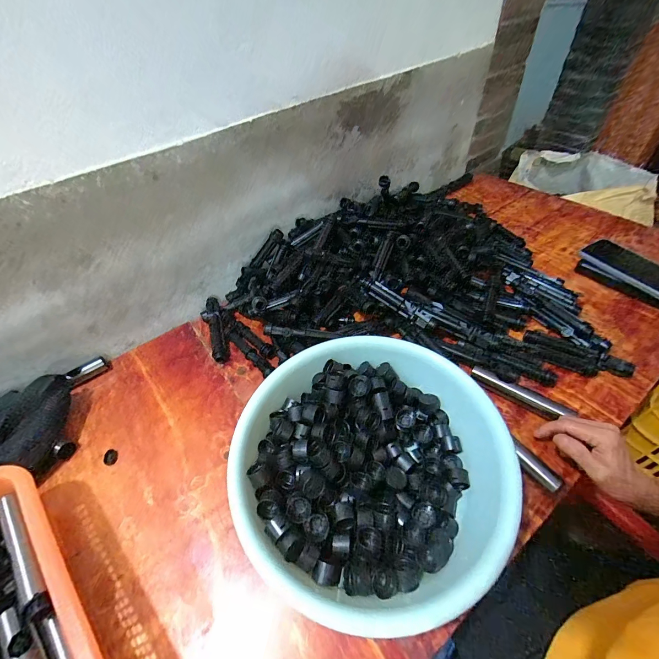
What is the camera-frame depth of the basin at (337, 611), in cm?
39.2
